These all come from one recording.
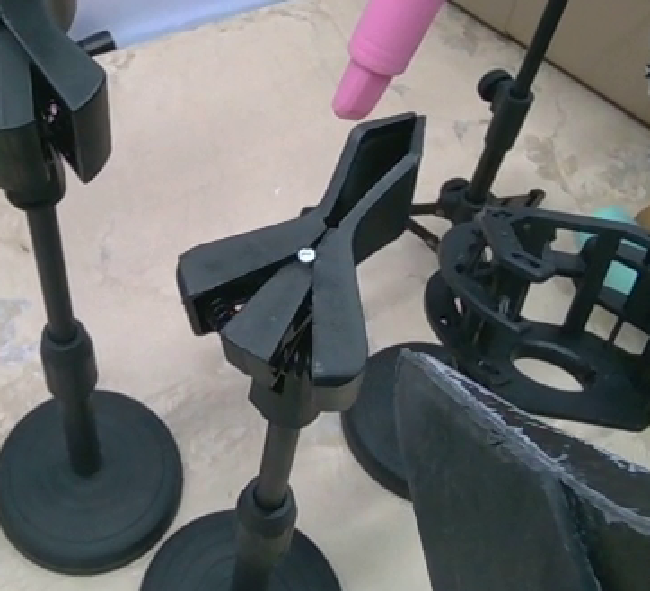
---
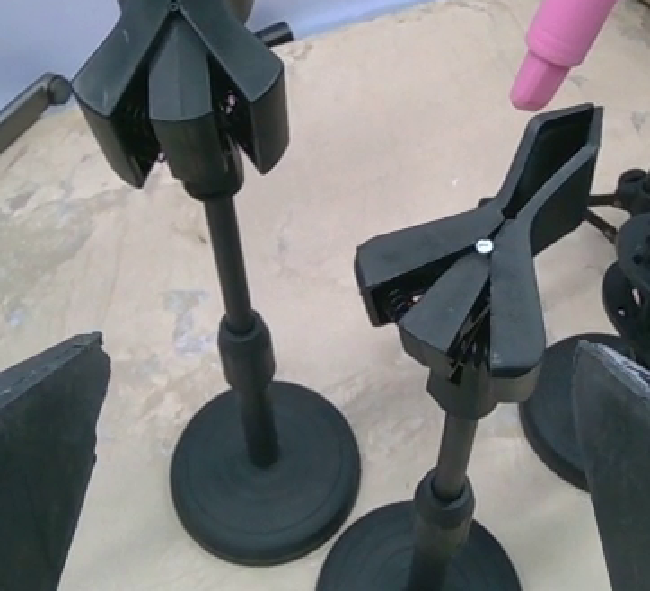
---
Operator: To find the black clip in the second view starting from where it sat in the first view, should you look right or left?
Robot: right
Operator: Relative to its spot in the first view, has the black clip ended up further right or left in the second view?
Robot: right
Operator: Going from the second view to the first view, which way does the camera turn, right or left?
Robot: right
